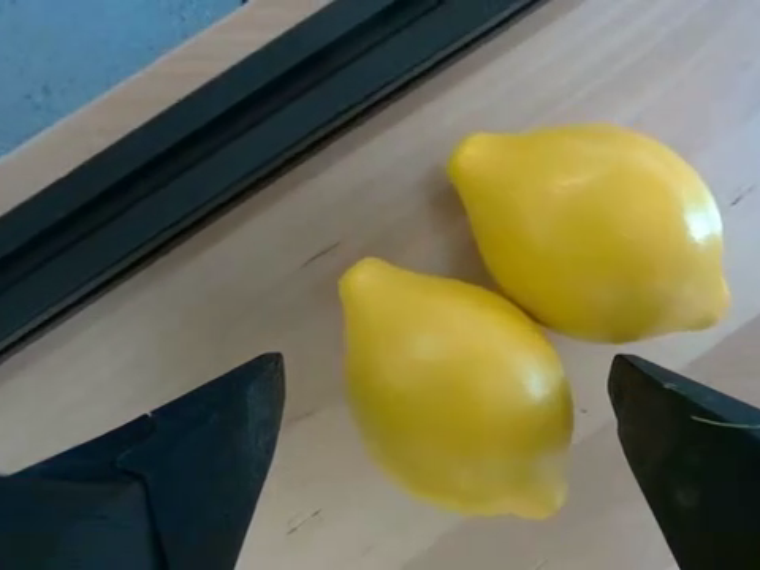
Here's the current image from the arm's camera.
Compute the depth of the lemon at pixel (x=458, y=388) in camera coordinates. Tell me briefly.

Roughly 3.7 inches from the viewpoint.

